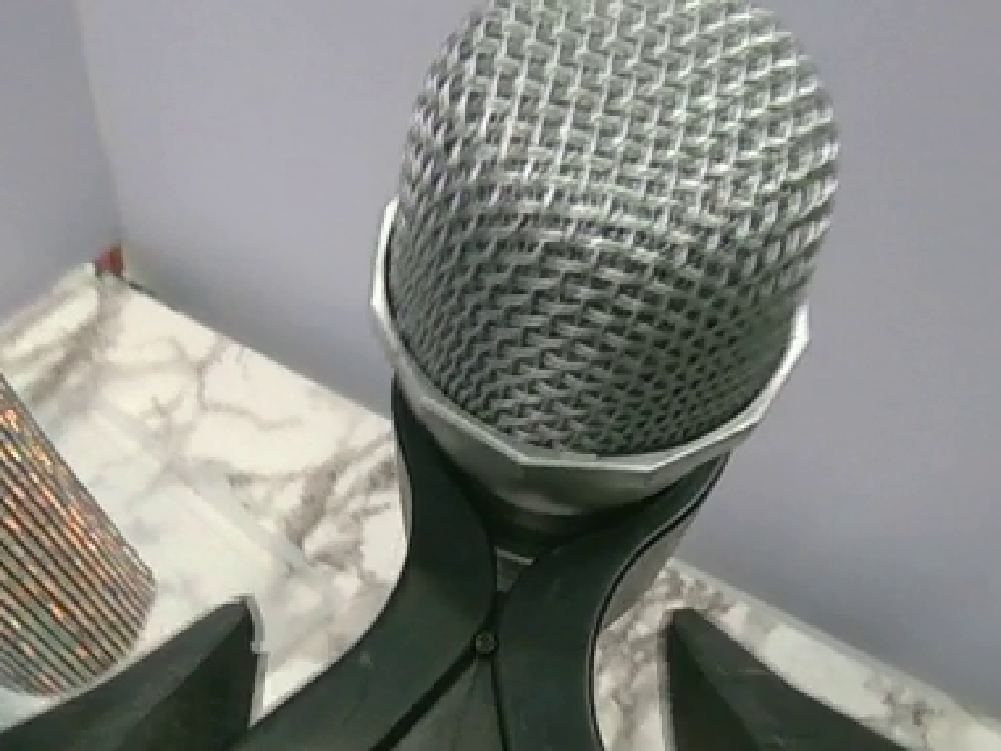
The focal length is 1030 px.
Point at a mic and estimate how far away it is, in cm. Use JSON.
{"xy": [605, 229], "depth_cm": 8.6}
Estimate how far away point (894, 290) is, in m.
0.435
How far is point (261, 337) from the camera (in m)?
0.664
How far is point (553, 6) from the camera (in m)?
0.091
